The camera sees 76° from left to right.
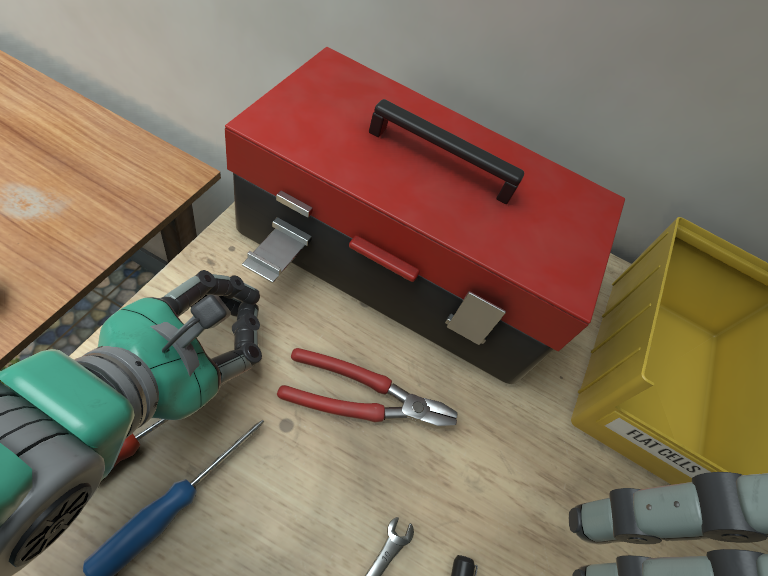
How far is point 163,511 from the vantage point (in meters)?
0.375

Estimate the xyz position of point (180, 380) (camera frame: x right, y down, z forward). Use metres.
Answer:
(-0.141, 0.064, 0.340)

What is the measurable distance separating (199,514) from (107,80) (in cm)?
88.1

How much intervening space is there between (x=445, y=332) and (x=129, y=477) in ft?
1.018

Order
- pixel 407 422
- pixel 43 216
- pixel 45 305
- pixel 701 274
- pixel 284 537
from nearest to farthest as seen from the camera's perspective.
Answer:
1. pixel 284 537
2. pixel 407 422
3. pixel 701 274
4. pixel 45 305
5. pixel 43 216

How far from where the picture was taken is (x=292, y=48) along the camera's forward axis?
27.45 inches

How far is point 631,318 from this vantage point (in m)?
0.501

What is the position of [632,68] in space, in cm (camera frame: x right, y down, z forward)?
(26.4, -23.3, 52.0)

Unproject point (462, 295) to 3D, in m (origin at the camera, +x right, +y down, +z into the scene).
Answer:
(0.072, 0.007, 0.451)

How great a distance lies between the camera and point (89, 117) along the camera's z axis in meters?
0.913

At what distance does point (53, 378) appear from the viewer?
0.886 ft

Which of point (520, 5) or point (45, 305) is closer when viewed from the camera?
point (520, 5)

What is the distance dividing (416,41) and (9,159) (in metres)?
0.709

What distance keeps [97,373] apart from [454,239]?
281mm

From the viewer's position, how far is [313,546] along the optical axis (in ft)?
1.317

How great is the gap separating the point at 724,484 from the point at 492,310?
10.77 inches

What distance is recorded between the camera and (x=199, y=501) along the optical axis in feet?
1.318

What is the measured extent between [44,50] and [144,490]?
0.971m

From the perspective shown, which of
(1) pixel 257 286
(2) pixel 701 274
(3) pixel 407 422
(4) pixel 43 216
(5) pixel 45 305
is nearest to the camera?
(3) pixel 407 422

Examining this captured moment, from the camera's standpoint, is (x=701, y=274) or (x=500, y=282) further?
(x=701, y=274)

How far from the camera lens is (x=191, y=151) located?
975mm

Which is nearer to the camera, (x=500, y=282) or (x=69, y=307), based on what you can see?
(x=500, y=282)

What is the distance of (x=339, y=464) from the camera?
1.449 feet
